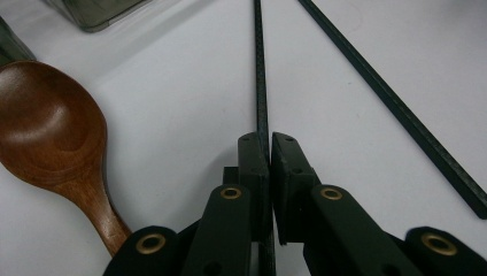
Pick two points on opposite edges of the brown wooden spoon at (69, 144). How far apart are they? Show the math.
Physical size: about 3.8 cm
Edges: (37, 185), (99, 109)
Size in the image = sqrt((99 - 37)^2 + (185 - 109)^2) = 98 px
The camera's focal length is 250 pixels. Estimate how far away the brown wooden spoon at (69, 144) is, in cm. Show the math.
Depth = focal length * physical size / size in the image = 250 * 3.8 / 98 = 9.7 cm
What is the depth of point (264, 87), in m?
0.137
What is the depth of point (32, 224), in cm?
10.1
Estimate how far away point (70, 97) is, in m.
0.112
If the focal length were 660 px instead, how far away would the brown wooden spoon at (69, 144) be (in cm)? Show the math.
Depth = focal length * physical size / size in the image = 660 * 3.8 / 98 = 25.6 cm
